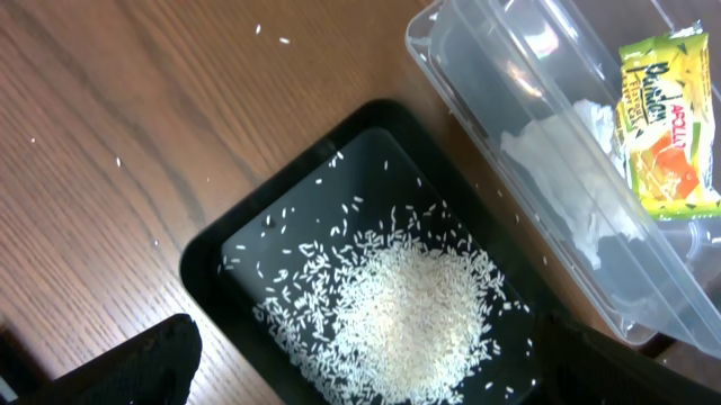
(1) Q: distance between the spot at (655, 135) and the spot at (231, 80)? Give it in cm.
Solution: 31.4
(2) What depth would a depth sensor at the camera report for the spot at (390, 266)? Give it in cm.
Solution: 28.2
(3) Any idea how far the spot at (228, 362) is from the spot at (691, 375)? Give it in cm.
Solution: 38.8
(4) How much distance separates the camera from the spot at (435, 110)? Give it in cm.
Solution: 29.5
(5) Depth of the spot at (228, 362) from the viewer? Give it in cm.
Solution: 26.7
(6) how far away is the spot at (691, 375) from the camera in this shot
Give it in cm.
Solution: 31.4
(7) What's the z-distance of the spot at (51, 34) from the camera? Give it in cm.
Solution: 25.9
